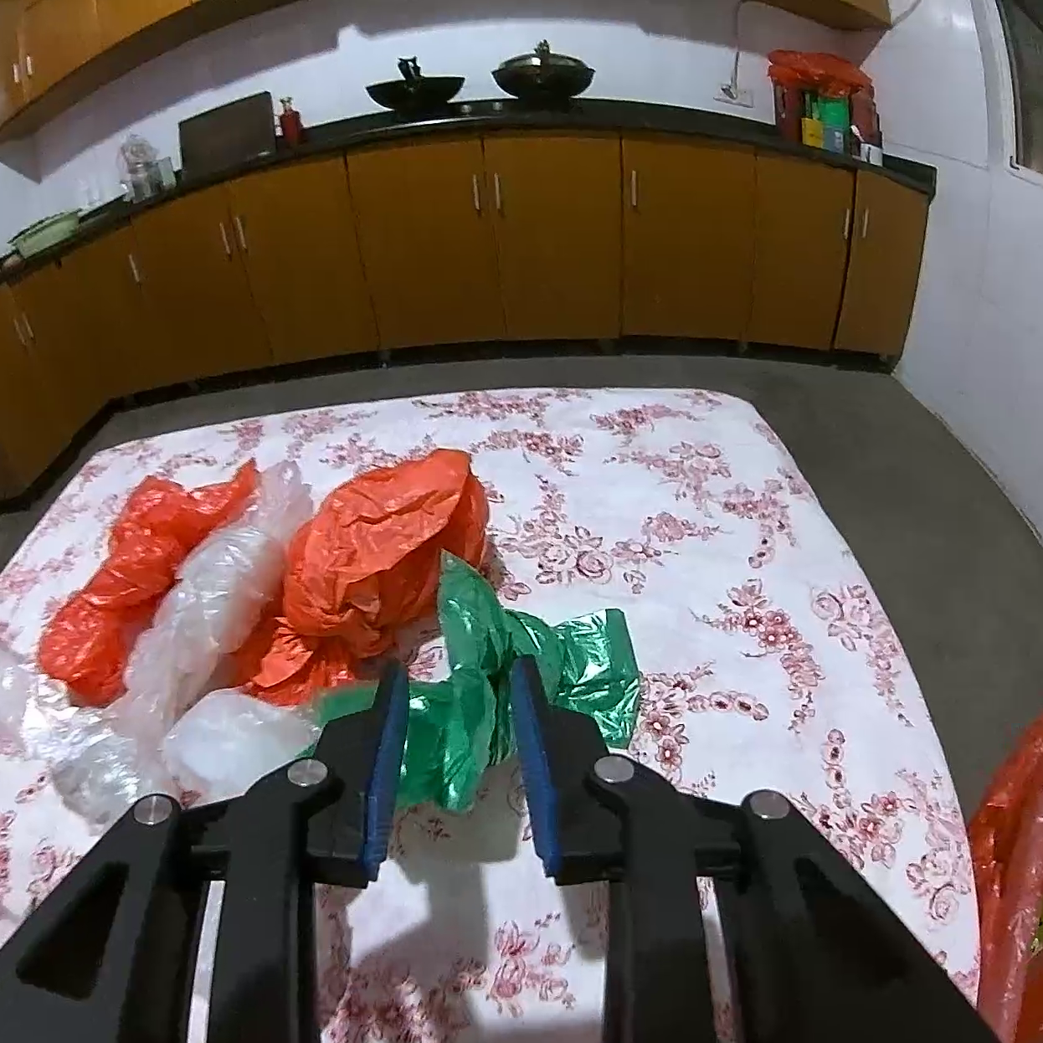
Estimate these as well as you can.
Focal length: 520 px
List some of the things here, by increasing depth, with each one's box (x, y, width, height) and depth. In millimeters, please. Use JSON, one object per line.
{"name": "clear plastic bag", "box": [163, 689, 155, 114], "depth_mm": 122}
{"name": "clear plastic bag", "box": [106, 461, 207, 286], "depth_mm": 169}
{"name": "red plastic bag", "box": [233, 450, 256, 255], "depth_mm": 176}
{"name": "red plastic bag", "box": [38, 460, 220, 246], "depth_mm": 182}
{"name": "red bottle", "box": [278, 97, 26, 49], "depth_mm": 1345}

